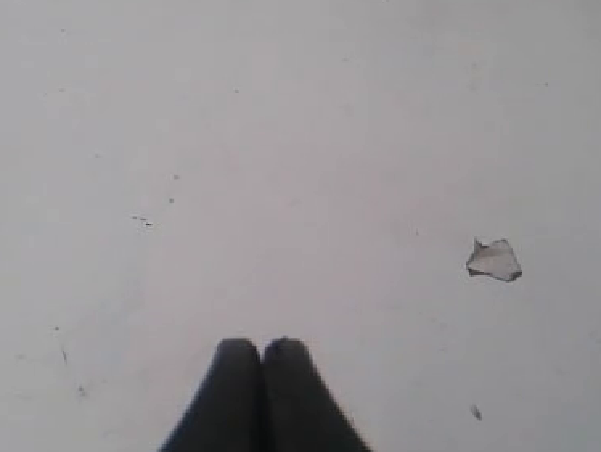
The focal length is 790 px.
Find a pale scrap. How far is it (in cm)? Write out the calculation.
Location: (494, 258)
Opposite edges: (470, 253), (519, 263)
Size in the image = sqrt((519 - 470)^2 + (263 - 253)^2) = 50 px
True size: about 1.9 cm
Depth = focal length * true size / size in the image = 790 * 1.9 / 50 = 30.0 cm
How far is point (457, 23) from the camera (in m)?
0.443
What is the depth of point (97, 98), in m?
0.389
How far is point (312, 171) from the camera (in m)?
0.351
